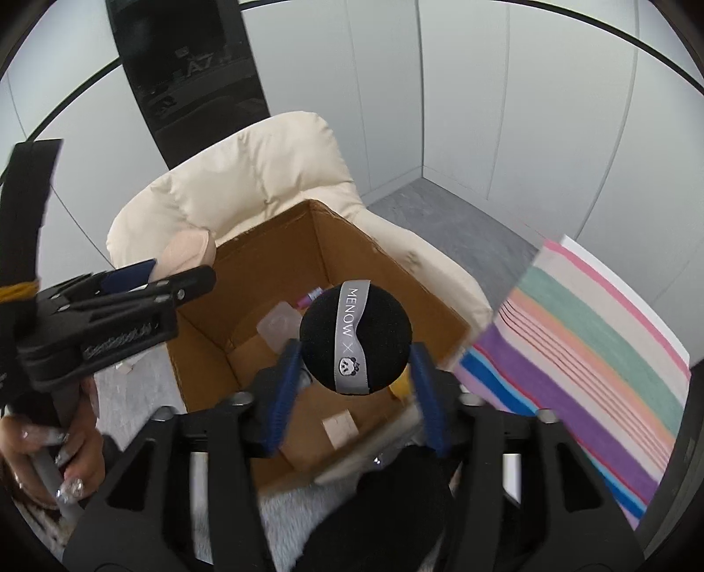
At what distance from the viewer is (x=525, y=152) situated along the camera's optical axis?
0.827 meters

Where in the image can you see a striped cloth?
(594, 352)

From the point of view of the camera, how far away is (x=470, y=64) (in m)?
0.750

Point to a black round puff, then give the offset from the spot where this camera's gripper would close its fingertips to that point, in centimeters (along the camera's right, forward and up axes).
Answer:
[357,339], offset (0.1, -2.2, 1.2)

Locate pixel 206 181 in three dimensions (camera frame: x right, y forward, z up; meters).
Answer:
(-0.274, 0.431, 0.180)

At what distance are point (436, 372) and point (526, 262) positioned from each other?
1.163m

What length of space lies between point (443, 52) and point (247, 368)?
1300 millimetres

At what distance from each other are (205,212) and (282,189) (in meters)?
0.159

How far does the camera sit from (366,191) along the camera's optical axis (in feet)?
4.149

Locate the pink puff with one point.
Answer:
(187, 255)

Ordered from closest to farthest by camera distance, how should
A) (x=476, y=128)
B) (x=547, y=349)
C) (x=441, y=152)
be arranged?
(x=547, y=349) → (x=476, y=128) → (x=441, y=152)

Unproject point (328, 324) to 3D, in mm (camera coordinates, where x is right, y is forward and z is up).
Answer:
(-10, 112, -19)

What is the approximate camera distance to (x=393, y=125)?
1091 millimetres

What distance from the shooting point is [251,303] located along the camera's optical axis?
458mm

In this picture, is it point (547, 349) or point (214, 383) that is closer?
point (214, 383)

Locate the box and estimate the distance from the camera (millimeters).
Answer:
[352,255], 378 millimeters

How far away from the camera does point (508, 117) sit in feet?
2.587

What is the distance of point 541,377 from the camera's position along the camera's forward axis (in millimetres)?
338

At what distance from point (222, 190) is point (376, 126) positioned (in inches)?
33.34

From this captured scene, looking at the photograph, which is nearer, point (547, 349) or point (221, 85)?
point (547, 349)

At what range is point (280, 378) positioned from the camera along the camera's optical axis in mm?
90
